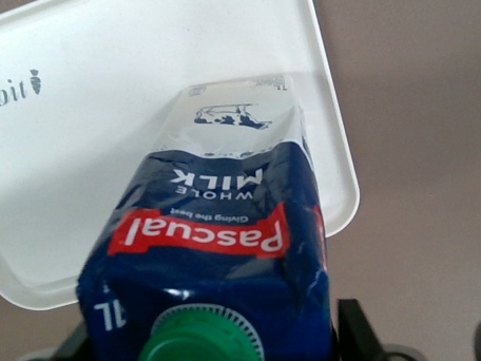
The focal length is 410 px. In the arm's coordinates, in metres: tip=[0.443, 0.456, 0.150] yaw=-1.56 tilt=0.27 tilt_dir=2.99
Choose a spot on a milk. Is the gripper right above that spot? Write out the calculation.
Milk: at (220, 254)
Spot straight below the gripper: (246, 165)
Gap right in the image ≈ 0.003 m
Gap up in the image ≈ 0.049 m (as if seen from straight overhead; perspective puts the point's pixel below the landing spot)
Image right, in the arm's axes = (cos(yaw), sin(yaw)) = (cos(-1.56), sin(-1.56)) = (0.011, -1.000)
Image up, in the arm's axes = (-sin(yaw), cos(yaw)) = (1.000, 0.011)
Move = gap right · image right + gap up · image up = 0.003 · (0.011, -1.000) + 0.049 · (1.000, 0.011) = (0.049, -0.002) m
Goal = tip + move = (0.443, 0.456) + (0.049, -0.002) = (0.492, 0.454) m
Distance to move = √(0.049² + (-0.002)²) = 0.049 m
Lined up (within 0.02 m)? 0.049 ≥ 0.02, so no
